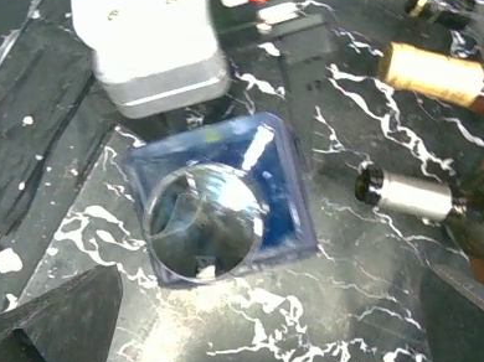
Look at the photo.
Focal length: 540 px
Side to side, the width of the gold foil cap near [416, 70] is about 2.7 cm.
